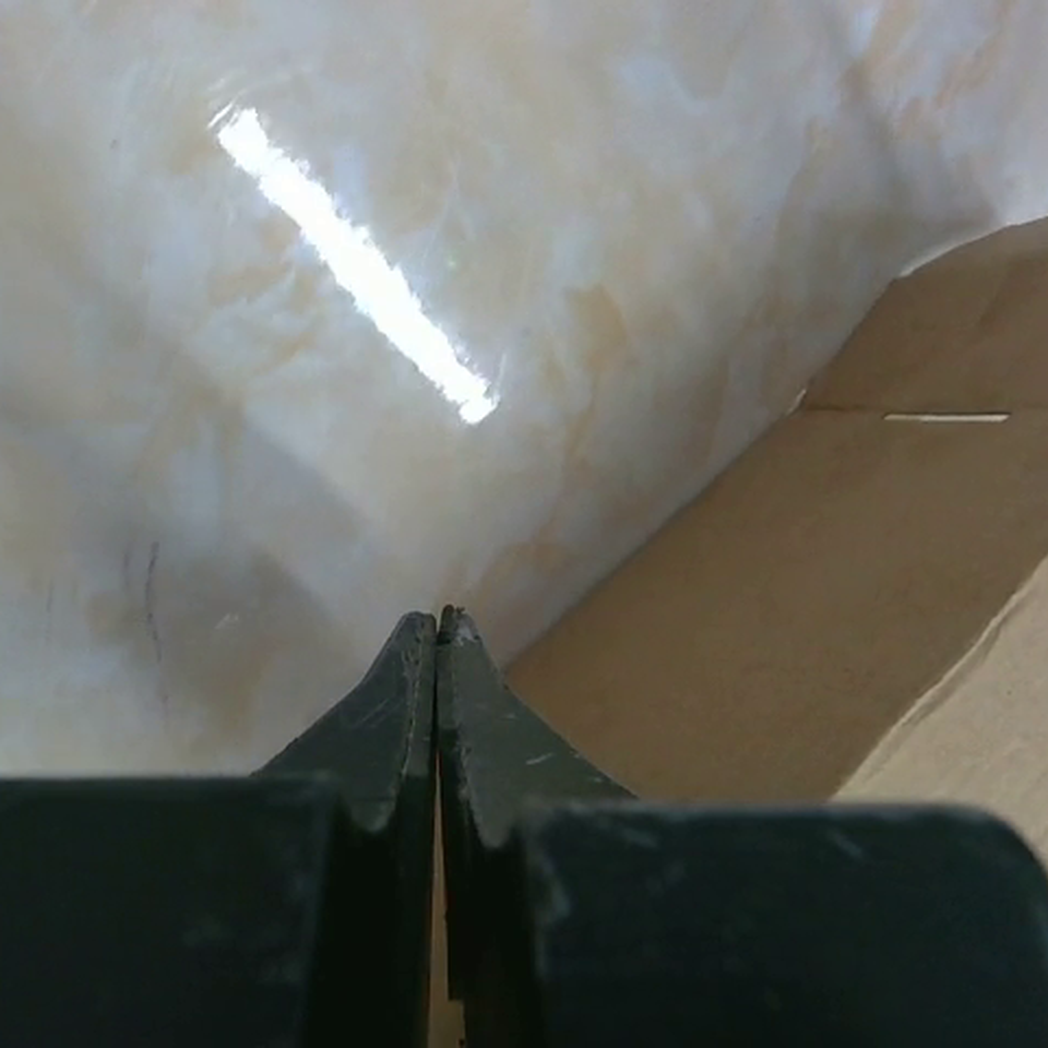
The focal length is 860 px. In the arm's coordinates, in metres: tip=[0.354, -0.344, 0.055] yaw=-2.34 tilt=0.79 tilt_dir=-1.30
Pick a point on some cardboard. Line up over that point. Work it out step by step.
Cardboard: at (880, 612)
Going straight down, the gripper lands at: (361, 583)
Gap right in the image ≈ 0.069 m
Gap up in the image ≈ 0.004 m
Image right, in the arm's axes = (cos(yaw), sin(yaw)) = (cos(-2.34), sin(-2.34)) = (-0.696, -0.718)
Image up, in the arm's axes = (-sin(yaw), cos(yaw)) = (0.718, -0.696)
Move = gap right × image right + gap up × image up = 0.069 × (-0.696, -0.718) + 0.004 × (0.718, -0.696) = (-0.045, -0.052) m
Goal = tip + move = (0.354, -0.344) + (-0.045, -0.052) = (0.309, -0.396) m
Length of the move = √((-0.045)² + (-0.052)²) = 0.069 m
Lined up to begin with (within 0.02 m)? 0.069 ≥ 0.02, so no
